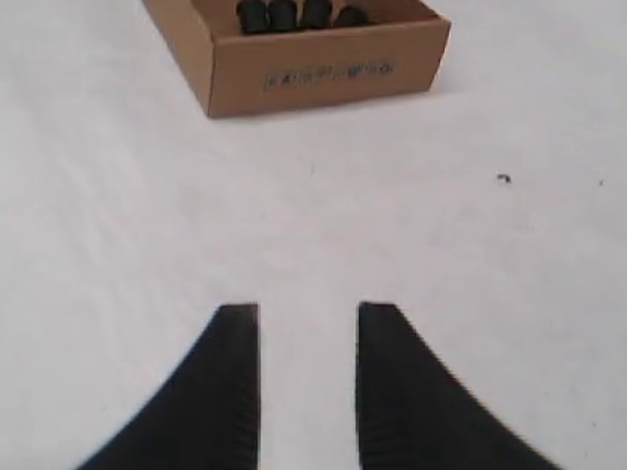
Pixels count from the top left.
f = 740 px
(1) How much farther away does the surface at (226, 65) sit than the surface at (226, 344), in mm?
Solution: Approx. 270 mm
(2) What is the range offset of the surface at (475, 86) behind the cardboard box at (321, 77), in mm?
Solution: Approx. 78 mm
(3) Give me the range from the camera to the surface at (588, 329). Measure in mm.
Solution: Approx. 342 mm
(4) does the camera sit more than 700 mm from the surface at (71, 170)
(yes/no)
Solution: No
(5) Which has the lower depth value, the surface at (407, 152) or the surface at (12, 342)?
Solution: The surface at (12, 342)
(6) what's the real distance the surface at (588, 329) to the cardboard box at (321, 77)
Measure in mm.
Solution: Approx. 185 mm
(7) What's the distance between the surface at (71, 170) and the surface at (226, 65), in mm?
Solution: Approx. 93 mm
